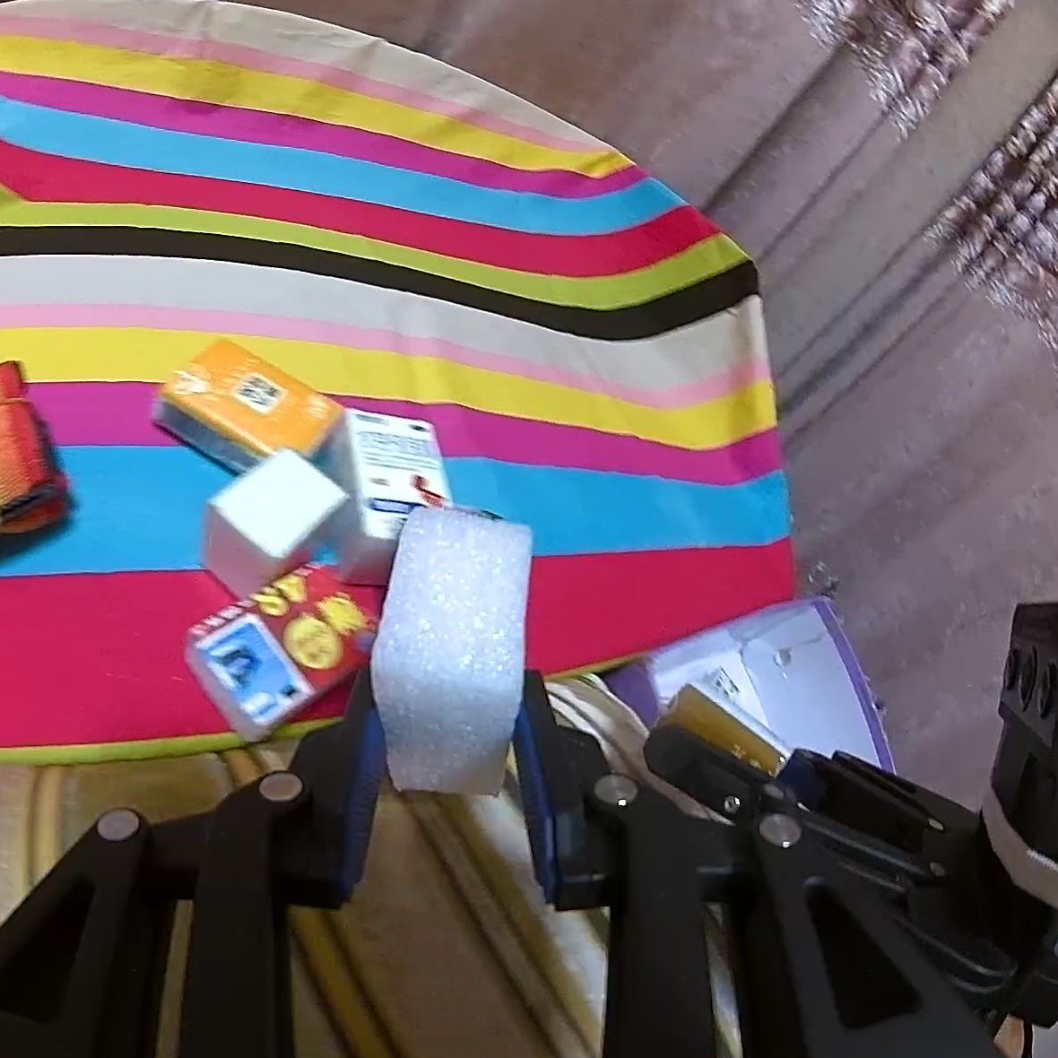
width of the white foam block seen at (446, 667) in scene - 27 mm
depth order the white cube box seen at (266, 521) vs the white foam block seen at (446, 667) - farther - The white cube box
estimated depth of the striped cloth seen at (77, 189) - 288 mm
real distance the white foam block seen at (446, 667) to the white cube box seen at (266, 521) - 112 mm
